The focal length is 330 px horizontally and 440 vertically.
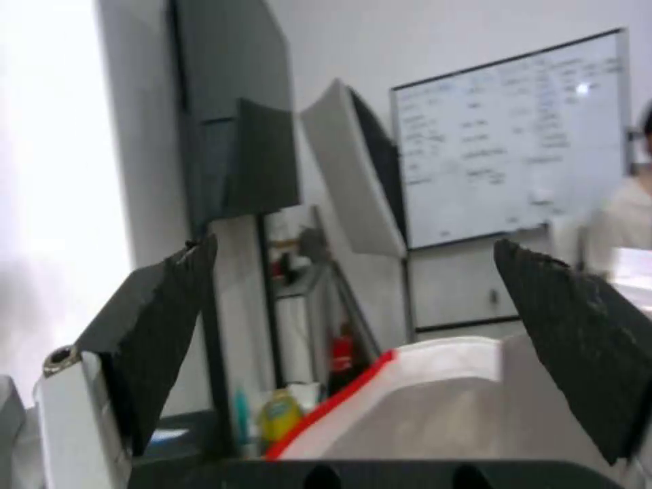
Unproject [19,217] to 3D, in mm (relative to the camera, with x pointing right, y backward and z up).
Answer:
(-716, -765, 51)

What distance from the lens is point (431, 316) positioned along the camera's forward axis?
273.1cm

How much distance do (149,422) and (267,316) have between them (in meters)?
1.37

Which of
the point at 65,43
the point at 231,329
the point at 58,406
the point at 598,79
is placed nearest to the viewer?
the point at 58,406

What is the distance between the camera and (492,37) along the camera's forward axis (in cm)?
240.9

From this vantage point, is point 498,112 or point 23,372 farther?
point 498,112

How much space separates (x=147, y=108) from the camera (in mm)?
839

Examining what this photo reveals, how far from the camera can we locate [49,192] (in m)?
0.75

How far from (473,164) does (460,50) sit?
25.47 inches

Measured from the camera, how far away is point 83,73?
703 mm

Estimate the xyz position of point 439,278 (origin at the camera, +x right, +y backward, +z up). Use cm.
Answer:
(91.3, -267.1, -19.2)

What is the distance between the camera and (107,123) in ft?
2.35

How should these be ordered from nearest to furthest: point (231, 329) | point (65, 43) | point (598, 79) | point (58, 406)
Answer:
point (58, 406), point (65, 43), point (231, 329), point (598, 79)

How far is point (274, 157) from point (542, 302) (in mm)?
1234

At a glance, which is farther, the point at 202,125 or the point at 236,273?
the point at 236,273

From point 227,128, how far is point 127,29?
28.7 cm

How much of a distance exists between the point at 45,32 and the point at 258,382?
1.02 meters

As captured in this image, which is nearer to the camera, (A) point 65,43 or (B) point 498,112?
(A) point 65,43

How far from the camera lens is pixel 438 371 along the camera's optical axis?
0.28m

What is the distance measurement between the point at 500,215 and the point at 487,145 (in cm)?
40.9

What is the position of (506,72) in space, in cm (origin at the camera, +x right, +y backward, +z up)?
(129.3, -236.2, 94.2)

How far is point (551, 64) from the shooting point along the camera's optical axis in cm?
231.2

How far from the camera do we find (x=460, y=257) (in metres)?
2.63
